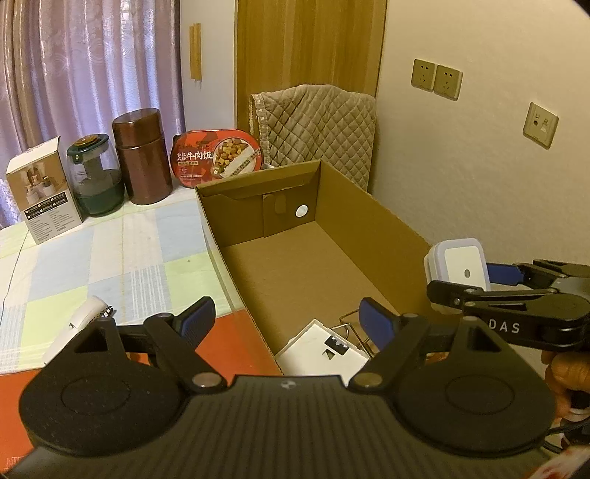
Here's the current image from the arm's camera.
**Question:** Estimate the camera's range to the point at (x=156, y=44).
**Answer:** About 101.8 centimeters.

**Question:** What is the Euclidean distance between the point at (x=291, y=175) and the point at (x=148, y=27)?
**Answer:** About 126.8 centimeters.

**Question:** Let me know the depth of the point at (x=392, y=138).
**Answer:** About 86.1 centimeters.

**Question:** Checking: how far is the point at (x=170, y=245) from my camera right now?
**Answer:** About 46.5 centimeters.

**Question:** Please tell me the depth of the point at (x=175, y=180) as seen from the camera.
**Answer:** About 63.3 centimeters.

